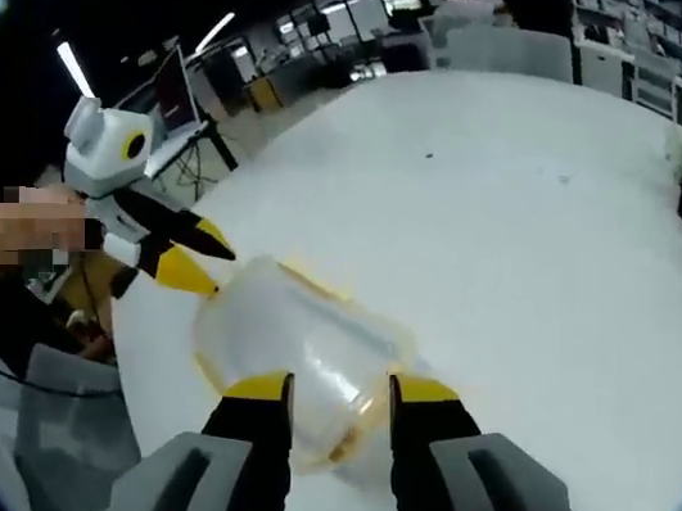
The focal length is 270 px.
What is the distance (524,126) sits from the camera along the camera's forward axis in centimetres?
37.0

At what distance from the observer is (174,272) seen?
168mm

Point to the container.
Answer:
[302,355]

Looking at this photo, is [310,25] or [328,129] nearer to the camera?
[328,129]

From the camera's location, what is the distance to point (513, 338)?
0.599 ft

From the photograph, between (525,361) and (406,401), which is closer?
(406,401)

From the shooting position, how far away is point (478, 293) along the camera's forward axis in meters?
0.22

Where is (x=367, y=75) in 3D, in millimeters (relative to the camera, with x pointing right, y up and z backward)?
(489, 3213, -4077)

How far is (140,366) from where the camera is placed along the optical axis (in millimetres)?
304

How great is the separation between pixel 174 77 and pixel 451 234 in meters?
0.78

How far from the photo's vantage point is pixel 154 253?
165mm

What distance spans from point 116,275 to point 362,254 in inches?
22.69

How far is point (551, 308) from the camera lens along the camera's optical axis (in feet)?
0.60

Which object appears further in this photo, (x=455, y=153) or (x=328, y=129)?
(x=328, y=129)

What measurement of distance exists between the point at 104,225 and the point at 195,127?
0.58 m

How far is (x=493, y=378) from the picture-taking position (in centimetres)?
17.0

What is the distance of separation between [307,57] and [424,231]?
214.27 inches

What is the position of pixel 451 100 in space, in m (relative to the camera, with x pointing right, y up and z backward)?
(0.260, 0.363, -0.528)
